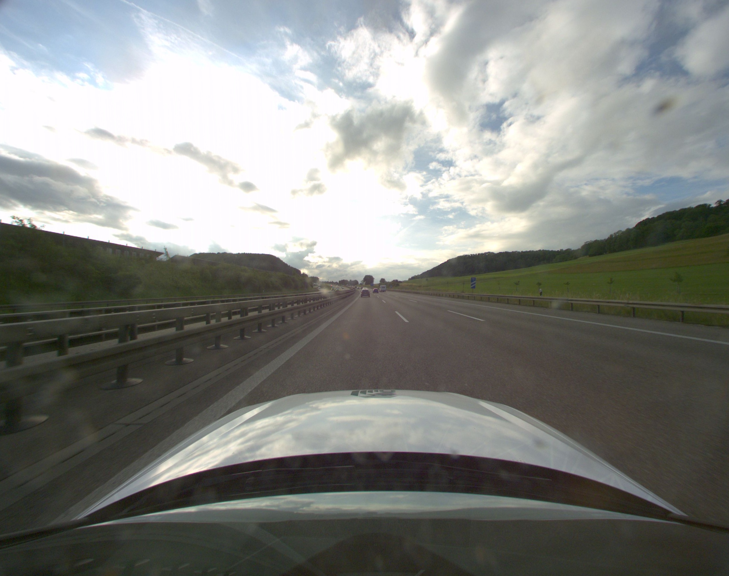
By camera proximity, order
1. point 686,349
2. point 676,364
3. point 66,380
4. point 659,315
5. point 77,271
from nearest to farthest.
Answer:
point 66,380
point 676,364
point 686,349
point 659,315
point 77,271

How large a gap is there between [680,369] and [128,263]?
47.8 m

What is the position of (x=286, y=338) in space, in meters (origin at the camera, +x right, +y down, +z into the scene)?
(-2.69, 1.67, 8.81)

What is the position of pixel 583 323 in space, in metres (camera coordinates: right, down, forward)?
(8.84, 1.52, 11.27)

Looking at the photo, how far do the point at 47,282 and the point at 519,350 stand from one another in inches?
1386

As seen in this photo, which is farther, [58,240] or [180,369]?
[58,240]

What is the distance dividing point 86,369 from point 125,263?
4218 centimetres

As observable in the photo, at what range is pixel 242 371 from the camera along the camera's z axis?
5.22 meters

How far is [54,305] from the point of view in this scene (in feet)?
63.1

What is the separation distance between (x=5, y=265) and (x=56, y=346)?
2792 centimetres

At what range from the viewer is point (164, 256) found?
43349mm

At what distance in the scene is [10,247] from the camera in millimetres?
23240

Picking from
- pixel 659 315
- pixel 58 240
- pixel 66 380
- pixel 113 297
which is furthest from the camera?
pixel 58 240

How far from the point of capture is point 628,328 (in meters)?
9.91

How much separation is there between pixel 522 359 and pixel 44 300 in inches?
1321

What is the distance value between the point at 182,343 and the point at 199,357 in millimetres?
1258

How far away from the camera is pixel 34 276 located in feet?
74.2

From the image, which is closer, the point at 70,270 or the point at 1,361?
the point at 1,361

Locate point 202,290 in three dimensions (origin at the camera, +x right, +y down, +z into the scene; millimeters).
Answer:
(-27117, 705, 44237)

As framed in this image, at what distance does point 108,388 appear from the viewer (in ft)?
14.0

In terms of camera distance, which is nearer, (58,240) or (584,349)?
(584,349)

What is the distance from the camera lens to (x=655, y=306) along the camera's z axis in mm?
12115

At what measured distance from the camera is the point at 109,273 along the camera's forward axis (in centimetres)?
2968
